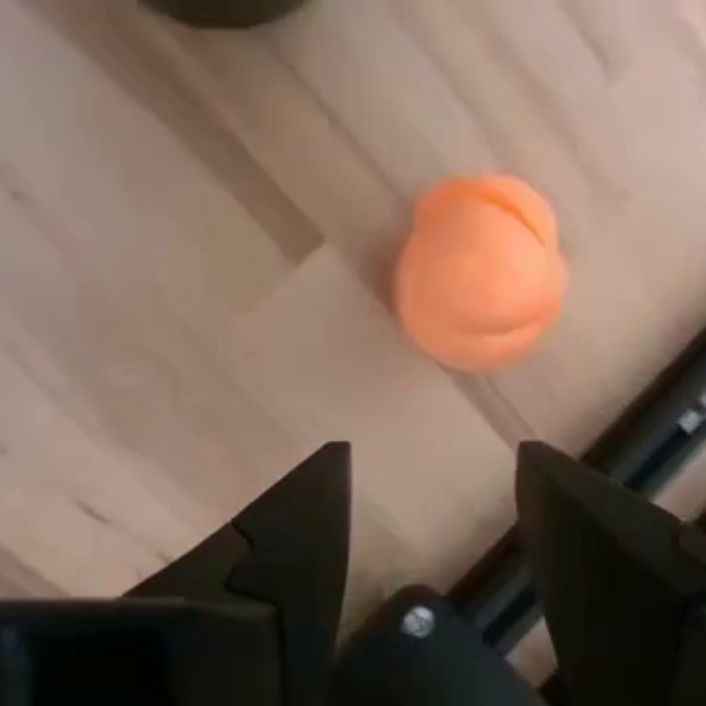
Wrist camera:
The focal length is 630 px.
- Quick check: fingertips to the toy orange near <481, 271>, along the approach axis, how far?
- 2.6 inches forward.
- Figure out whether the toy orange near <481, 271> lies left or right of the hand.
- Going by the photo, right.
